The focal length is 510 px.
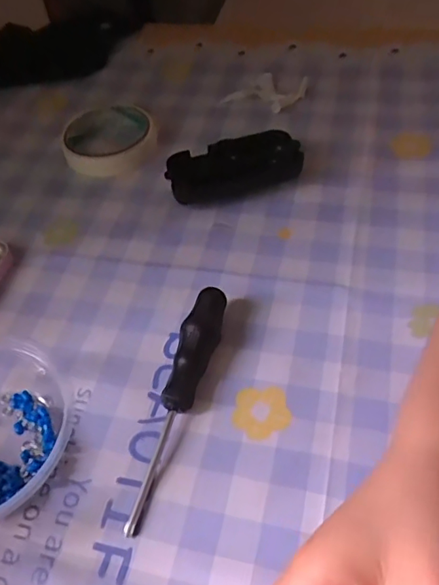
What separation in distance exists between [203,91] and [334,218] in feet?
0.766

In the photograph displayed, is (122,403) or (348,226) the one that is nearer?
(122,403)

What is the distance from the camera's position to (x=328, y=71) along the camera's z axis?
56.6 cm

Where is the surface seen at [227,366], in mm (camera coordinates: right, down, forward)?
(5, 49, 335)

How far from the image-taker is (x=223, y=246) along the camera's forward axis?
0.401 metres

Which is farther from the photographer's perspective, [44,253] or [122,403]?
[44,253]

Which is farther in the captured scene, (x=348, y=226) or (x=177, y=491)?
(x=348, y=226)

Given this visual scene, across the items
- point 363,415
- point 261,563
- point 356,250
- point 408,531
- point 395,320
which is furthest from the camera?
point 356,250

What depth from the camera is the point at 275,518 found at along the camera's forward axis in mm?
276

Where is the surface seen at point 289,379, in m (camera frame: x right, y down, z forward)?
(0.045, 0.056, 0.327)

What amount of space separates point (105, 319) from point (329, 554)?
0.230 m

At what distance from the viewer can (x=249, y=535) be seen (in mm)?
271

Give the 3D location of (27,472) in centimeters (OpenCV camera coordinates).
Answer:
(-11.0, 10.3, 28.9)

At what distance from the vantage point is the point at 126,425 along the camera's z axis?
31.6 centimetres

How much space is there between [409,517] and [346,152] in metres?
0.349

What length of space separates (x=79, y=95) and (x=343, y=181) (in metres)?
0.293

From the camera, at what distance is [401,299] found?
359 mm

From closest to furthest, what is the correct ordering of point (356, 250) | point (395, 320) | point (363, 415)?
point (363, 415)
point (395, 320)
point (356, 250)

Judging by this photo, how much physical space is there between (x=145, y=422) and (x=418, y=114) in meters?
0.384

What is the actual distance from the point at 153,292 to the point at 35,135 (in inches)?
9.87

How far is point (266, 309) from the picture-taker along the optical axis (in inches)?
14.28

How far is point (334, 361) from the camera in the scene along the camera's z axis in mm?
335

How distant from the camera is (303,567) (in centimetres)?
19.6
